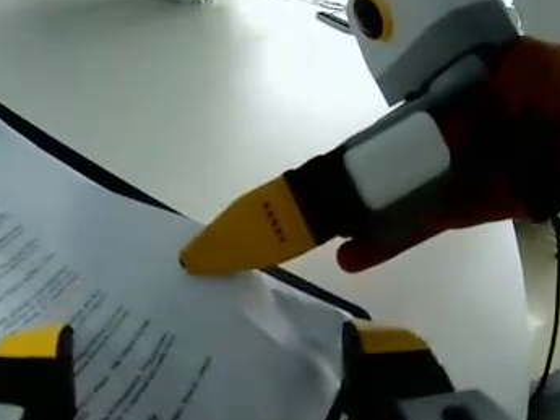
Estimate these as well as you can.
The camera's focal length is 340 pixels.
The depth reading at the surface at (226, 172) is 22 centimeters.
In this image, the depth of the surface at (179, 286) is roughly 14 centimeters.
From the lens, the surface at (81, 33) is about 35 centimeters away.
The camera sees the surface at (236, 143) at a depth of 25 centimeters.
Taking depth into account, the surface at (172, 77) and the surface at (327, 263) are 23 centimeters apart.
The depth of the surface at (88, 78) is 27 centimeters.
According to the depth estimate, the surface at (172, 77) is 30 centimeters from the camera.
